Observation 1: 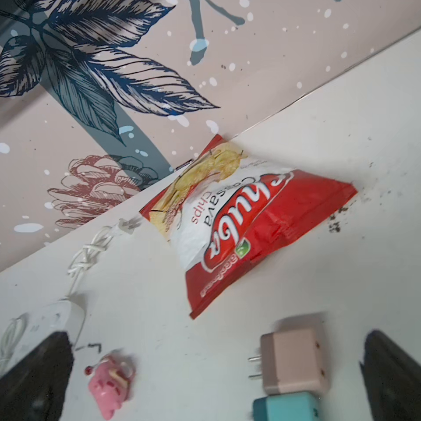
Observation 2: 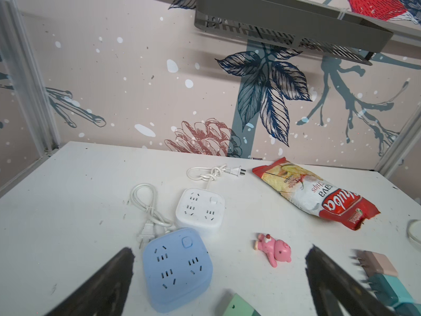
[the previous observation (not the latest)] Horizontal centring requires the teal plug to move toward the left.
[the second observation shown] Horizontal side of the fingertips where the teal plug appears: right
